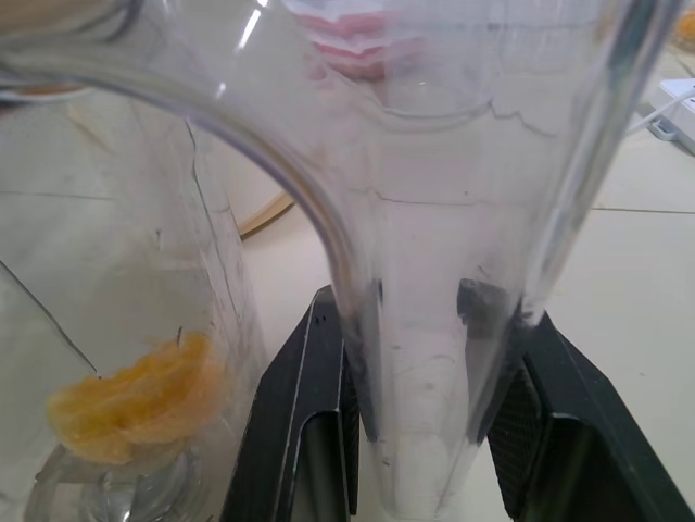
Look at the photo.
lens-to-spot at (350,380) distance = 6.9 cm
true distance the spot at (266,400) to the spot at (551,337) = 4.8 cm
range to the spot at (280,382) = 6.4 cm
